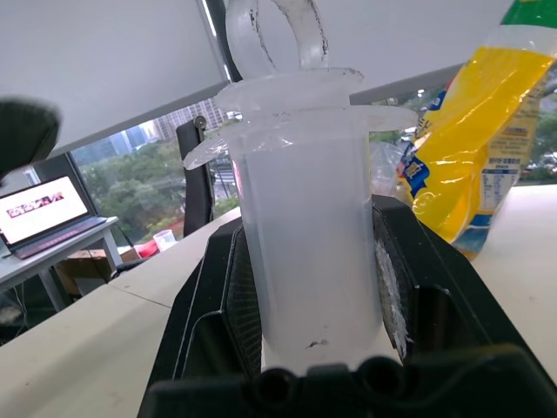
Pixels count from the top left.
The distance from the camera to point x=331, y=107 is 7.7 cm.
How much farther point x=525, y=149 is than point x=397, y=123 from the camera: 16.8 cm.
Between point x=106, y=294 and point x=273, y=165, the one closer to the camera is point x=273, y=165.
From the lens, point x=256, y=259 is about 8.2 cm away.
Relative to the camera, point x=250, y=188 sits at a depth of 7.8 cm.
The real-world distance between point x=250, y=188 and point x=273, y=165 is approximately 0.9 cm.
